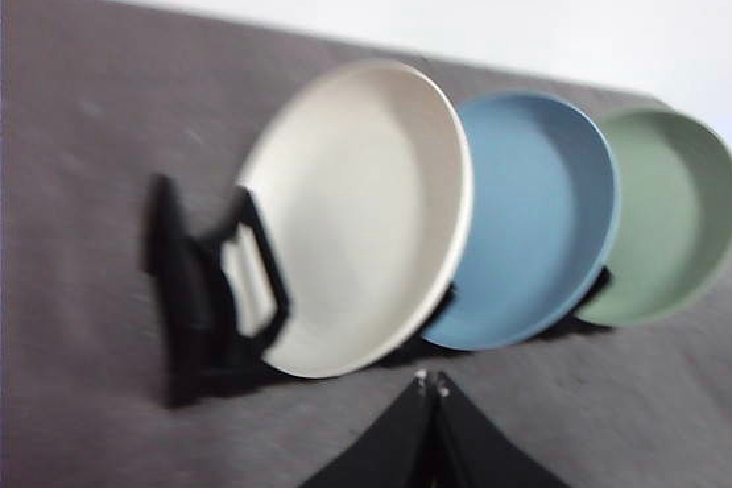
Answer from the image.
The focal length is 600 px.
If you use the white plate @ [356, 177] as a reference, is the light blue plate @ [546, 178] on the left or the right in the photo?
right
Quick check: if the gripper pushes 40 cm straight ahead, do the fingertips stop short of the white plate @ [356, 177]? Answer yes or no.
no
